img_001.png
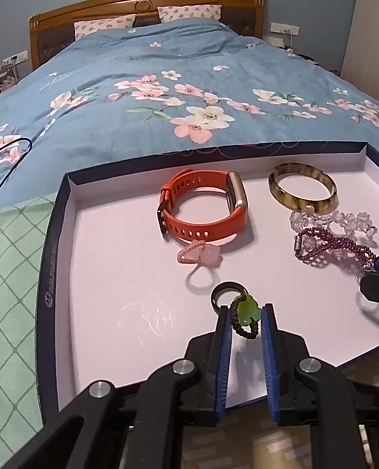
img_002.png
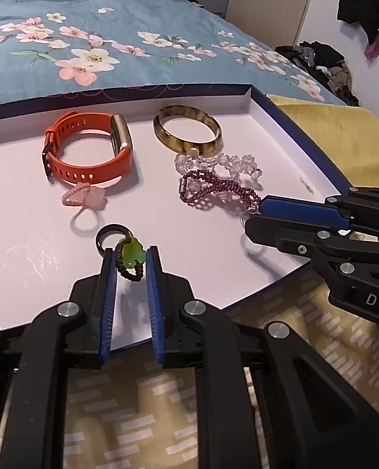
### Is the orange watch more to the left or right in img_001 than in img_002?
right

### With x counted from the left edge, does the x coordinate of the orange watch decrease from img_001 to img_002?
yes

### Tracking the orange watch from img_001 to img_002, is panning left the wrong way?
no

